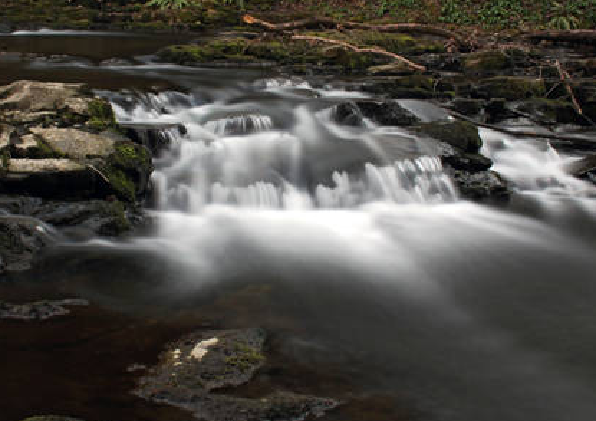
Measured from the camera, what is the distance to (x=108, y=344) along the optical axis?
372 cm

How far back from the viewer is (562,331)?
4.39 meters

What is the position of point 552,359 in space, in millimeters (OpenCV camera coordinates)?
(1536, 899, 4011)

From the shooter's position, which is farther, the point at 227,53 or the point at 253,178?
the point at 227,53

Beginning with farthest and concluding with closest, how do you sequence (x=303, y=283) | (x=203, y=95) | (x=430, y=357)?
1. (x=203, y=95)
2. (x=303, y=283)
3. (x=430, y=357)

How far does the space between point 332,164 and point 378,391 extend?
12.5 ft

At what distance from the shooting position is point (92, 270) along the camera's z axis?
4.78 meters

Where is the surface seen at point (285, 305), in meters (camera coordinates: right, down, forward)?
(-0.09, 0.66, 4.58)

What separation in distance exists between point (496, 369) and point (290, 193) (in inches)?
130

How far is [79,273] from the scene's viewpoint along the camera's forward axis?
15.4ft

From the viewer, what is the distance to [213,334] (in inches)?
155

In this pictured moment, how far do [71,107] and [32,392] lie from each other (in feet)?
13.3

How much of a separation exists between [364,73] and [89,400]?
8.88m

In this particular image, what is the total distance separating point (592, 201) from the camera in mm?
6986

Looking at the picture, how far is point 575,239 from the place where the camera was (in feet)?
20.1

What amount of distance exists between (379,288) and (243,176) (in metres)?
2.34

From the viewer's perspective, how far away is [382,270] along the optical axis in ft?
17.8

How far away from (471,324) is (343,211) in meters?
2.30

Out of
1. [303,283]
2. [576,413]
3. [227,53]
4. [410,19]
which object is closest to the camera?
[576,413]

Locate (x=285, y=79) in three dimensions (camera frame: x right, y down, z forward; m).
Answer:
(-0.21, -2.10, 10.34)

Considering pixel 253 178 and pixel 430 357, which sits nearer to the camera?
pixel 430 357

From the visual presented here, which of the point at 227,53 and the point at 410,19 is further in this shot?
the point at 410,19

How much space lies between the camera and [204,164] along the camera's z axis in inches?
273
